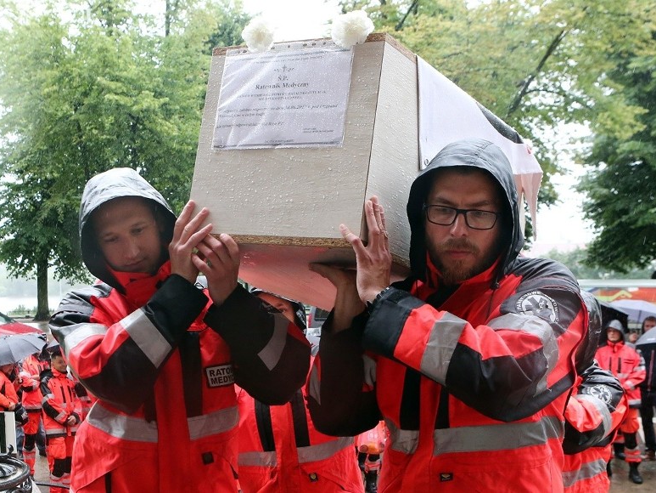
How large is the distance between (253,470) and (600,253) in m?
17.8

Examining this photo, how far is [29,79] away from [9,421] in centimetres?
996

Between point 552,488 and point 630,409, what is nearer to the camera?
point 552,488

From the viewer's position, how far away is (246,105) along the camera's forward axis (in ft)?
7.39

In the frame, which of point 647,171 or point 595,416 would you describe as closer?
point 595,416

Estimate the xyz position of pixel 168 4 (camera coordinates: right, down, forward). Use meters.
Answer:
(-3.37, -5.10, 14.78)

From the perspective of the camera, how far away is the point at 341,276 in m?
2.32

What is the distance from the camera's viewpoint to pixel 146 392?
87.3 inches

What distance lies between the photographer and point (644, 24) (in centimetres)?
958

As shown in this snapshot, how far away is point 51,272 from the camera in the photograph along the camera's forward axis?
75.0 ft

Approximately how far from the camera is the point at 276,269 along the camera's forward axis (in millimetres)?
2581

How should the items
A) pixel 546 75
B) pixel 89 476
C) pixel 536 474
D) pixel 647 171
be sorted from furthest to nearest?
pixel 647 171
pixel 546 75
pixel 89 476
pixel 536 474

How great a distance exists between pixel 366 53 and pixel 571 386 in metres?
1.17

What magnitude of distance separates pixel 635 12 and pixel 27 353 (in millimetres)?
8770

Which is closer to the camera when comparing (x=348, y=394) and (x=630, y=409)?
(x=348, y=394)

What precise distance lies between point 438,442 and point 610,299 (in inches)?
501

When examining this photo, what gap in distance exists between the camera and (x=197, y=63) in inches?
530

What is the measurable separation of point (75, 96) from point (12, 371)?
5.89 metres

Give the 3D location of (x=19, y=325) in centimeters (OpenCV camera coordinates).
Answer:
(-529, 135, 1197)

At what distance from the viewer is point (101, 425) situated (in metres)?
2.41

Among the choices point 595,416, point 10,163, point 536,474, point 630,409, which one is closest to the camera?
point 536,474

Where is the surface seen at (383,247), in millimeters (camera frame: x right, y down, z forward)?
(161, 4, 2060)

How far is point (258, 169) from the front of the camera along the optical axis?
2.19 m
